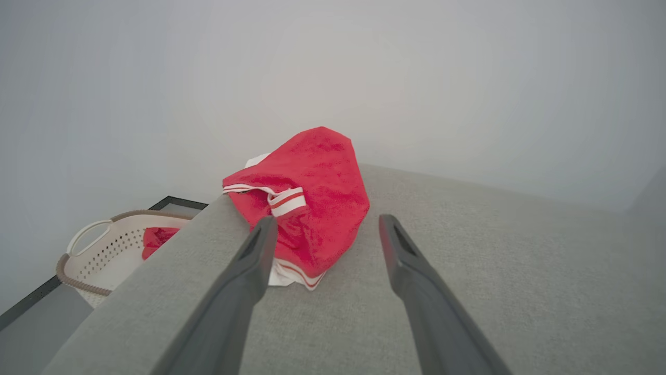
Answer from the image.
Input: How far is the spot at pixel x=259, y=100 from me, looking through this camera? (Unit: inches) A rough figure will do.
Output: about 27 inches
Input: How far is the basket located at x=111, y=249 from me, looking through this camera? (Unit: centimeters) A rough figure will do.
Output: about 60 centimeters
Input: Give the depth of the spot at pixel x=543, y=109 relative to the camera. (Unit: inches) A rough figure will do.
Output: about 22 inches
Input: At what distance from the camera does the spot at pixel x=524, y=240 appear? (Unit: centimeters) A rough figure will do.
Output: about 31 centimeters
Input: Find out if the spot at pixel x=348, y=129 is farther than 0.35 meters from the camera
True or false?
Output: true
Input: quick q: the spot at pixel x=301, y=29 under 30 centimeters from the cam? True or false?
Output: false
